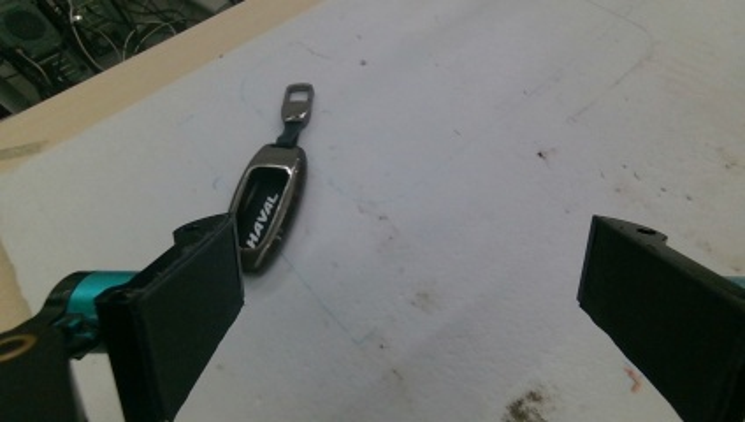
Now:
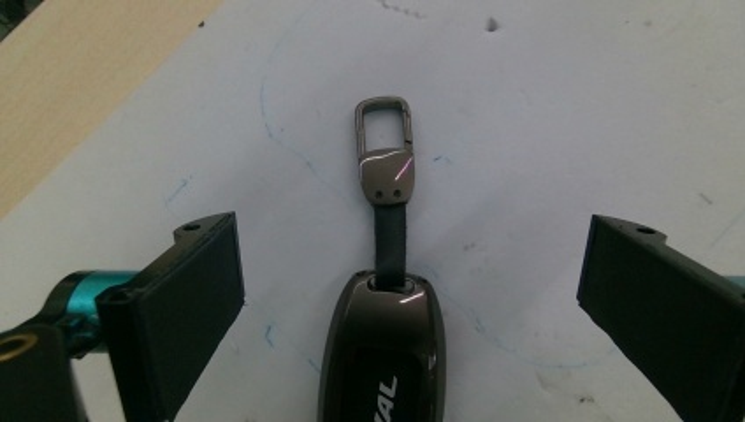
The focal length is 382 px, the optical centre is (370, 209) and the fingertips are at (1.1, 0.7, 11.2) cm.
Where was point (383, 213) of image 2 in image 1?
[289, 125]
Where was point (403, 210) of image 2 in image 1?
[300, 127]
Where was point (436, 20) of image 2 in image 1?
[336, 60]
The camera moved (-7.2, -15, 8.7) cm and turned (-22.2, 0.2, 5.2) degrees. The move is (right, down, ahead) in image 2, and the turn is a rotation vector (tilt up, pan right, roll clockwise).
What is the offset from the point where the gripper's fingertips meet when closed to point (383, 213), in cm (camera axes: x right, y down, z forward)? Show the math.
Same point in image 1: (289, 125)
Lens distortion: small
With the camera's turn undone = (289, 125) rotated by (22.2, -0.2, -5.2) degrees = (257, -44)
Shift in y = -44 − 213 = -257 px
Pixels from centre = -44 − 209 = -253 px
Depth = (focal length × move down − pixels from centre × move ahead) ÷ shift = (382 × (-15) − (-253) × 8.7) ÷ (-257) = (-5730 − (-2201.1)) ÷ (-257) = -3528.9 ÷ (-257) = 13.7 cm
Right of the camera = (x − centre x) × depth ÷ focal length = (383 − 370) × 13.7 ÷ 382 = 0.5 cm
Down from the camera = (y − centre y) × depth ÷ focal length = (213 − 209) × 13.7 ÷ 382 = 0.1 cm
Offset = (right, down, depth) − fingertips = (0.5, 0.1, 13.7) − (1.1, 0.7, 11.2) = (-0.6, -0.6, 2.5) cm
Between the fingers? no
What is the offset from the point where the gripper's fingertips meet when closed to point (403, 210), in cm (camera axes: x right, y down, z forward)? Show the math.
Same point in image 1: (300, 127)
Lens distortion: small
With the camera's turn undone = (300, 127) rotated by (22.2, -0.2, -5.2) degrees = (270, -43)
Shift in y = -43 − 210 = -253 px
Pixels from centre = -43 − 209 = -252 px
Depth = (focal length × move down − pixels from centre × move ahead) ÷ shift = (382 × (-15) − (-252) × 8.7) ÷ (-253) = (-5730 − (-2192.4)) ÷ (-253) = -3537.6 ÷ (-253) = 14.0 cm
Right of the camera = (x − centre x) × depth ÷ focal length = (403 − 370) × 14.0 ÷ 382 = 1.2 cm
Down from the camera = (y − centre y) × depth ÷ focal length = (210 − 209) × 14.0 ÷ 382 = 0.0 cm
Offset = (right, down, depth) − fingertips = (1.2, 0.0, 14.0) − (1.1, 0.7, 11.2) = (0.1, -0.7, 2.8) cm
Between the fingers? no
